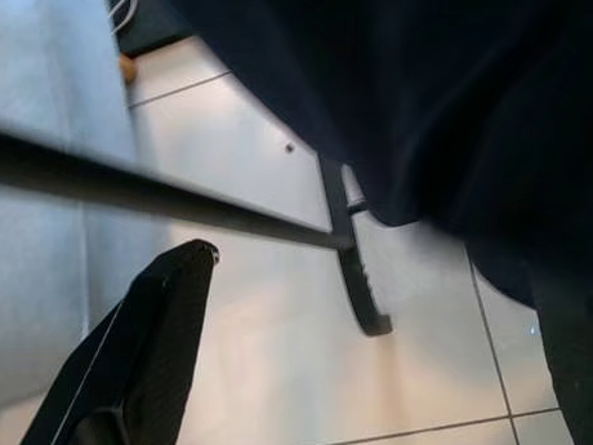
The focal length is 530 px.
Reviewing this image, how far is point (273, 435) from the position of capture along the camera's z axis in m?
0.819

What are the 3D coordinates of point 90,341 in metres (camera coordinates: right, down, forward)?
(-0.030, 0.017, 0.080)

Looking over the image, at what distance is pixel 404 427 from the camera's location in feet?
2.463

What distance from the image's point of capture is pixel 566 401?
0.090 meters

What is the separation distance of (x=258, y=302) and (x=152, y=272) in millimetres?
778

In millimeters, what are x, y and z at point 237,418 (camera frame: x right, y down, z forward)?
(-89, 303, 843)

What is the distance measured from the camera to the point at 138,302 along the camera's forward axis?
0.086 meters

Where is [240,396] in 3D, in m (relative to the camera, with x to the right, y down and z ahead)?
(-0.086, 0.271, 0.848)

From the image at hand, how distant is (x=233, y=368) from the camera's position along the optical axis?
2.821 feet

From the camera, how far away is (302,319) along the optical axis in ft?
2.752

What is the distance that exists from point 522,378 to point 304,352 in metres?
0.319

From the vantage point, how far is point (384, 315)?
77.9 centimetres

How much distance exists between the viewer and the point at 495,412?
708mm

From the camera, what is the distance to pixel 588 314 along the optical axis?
8.2 cm

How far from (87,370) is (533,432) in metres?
0.746
